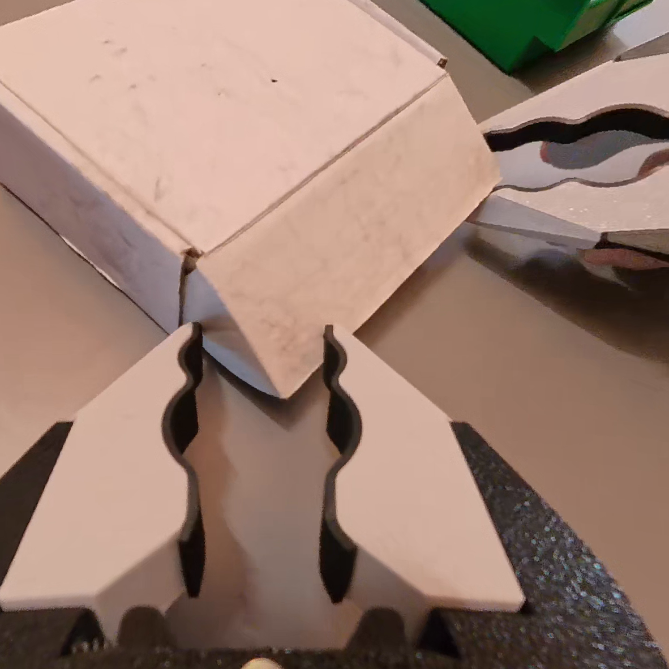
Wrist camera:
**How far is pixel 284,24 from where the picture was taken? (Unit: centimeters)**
18.4 cm

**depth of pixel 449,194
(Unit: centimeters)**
20.0 cm

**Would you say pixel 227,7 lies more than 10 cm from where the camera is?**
Yes

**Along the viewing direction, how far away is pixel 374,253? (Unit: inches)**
6.7 in

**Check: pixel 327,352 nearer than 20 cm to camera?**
Yes

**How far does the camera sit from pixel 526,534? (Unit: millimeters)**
75 mm

